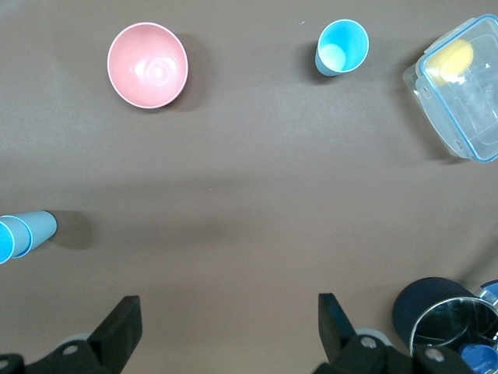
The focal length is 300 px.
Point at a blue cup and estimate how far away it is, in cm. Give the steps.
Position in the image: (343, 42)
Endpoints: (341, 19), (341, 73)
Size in the image = 73 - 19 = 54 px
Actual size ≈ 9.0 cm
Distance = focal length × actual size / size in the image = 300 × 9.0 / 54 = 50.0 cm
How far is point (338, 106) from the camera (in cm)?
54.5
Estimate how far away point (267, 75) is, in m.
0.54
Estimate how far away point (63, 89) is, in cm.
55.9
